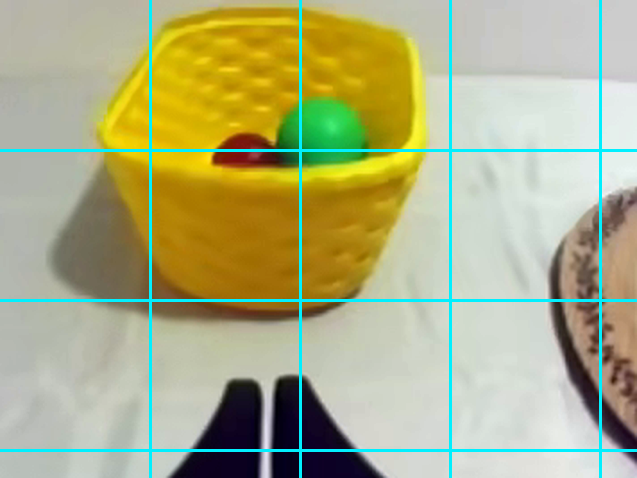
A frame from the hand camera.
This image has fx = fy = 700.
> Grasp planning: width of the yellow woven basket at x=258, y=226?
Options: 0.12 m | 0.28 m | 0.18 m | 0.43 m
0.18 m
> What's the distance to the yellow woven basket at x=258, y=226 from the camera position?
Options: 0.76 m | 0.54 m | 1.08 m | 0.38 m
0.38 m
